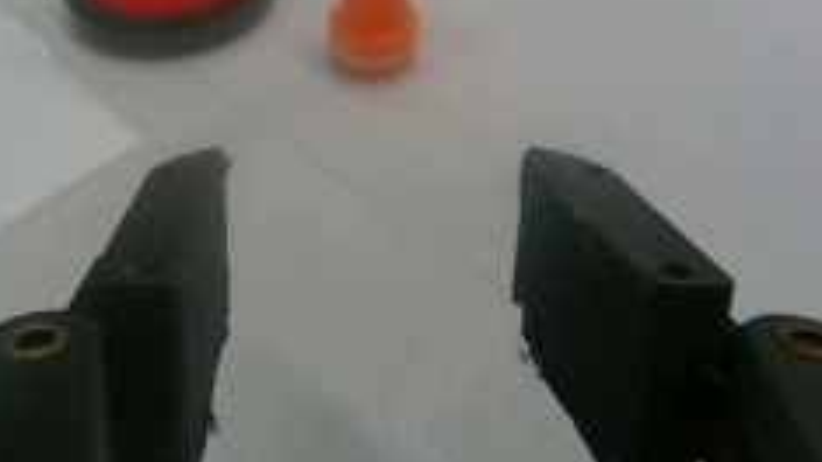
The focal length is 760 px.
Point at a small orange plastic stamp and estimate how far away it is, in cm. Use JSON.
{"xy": [376, 8], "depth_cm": 21.2}
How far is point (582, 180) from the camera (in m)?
0.09
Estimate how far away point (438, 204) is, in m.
0.19
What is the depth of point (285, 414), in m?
0.15
